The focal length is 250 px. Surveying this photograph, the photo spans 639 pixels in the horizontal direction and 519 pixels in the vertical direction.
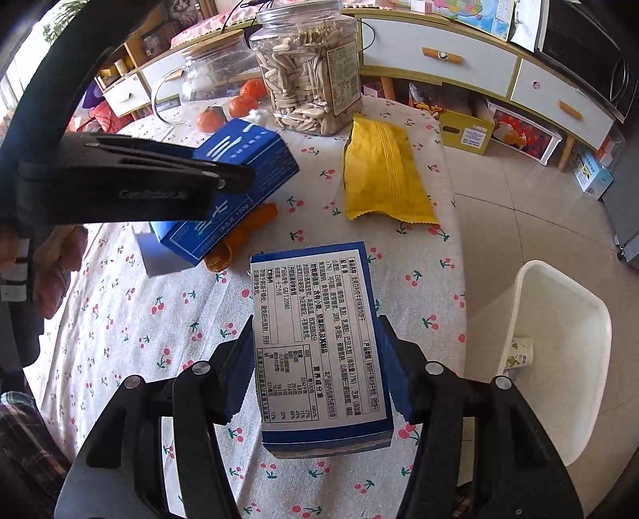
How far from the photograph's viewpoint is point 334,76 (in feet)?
0.615

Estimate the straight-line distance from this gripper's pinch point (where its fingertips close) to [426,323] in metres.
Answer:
0.076

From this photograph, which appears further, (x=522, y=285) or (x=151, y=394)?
(x=522, y=285)

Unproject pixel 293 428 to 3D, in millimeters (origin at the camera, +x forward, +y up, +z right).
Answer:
(83, -68, -11)

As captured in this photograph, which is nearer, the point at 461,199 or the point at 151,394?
the point at 151,394

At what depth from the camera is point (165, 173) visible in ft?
0.251

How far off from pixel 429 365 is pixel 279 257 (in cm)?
8.3

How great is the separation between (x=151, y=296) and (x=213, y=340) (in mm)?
82

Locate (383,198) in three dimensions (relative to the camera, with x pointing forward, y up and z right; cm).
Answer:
(18.3, 4.8, 4.9)

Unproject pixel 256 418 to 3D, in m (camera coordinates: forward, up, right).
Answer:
(0.132, -0.103, -0.041)

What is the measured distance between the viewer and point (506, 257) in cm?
48.6

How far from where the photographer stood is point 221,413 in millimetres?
61

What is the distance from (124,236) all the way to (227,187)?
0.203 meters

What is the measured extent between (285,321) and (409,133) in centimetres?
24.4

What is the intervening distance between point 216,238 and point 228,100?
0.210m

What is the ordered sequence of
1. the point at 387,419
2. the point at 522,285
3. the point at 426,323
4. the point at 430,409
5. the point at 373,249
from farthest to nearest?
the point at 522,285 → the point at 373,249 → the point at 426,323 → the point at 387,419 → the point at 430,409

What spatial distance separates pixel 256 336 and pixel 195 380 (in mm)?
39

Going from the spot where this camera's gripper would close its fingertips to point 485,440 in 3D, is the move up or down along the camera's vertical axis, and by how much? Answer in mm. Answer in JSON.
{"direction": "down", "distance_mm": 19}

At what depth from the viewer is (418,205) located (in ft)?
0.613

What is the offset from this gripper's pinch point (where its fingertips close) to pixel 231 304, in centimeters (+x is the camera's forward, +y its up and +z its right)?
(4.3, 0.4, -6.6)

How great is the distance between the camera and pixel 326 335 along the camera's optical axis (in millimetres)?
103

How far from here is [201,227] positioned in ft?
0.482

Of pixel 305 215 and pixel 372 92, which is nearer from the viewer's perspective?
pixel 305 215

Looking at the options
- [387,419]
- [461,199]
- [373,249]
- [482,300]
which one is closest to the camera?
[387,419]

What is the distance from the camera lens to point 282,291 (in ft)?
0.369

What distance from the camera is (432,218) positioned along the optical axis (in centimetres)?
18.4

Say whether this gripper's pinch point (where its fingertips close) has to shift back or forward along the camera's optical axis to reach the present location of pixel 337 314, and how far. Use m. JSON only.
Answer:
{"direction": "back", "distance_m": 0.023}
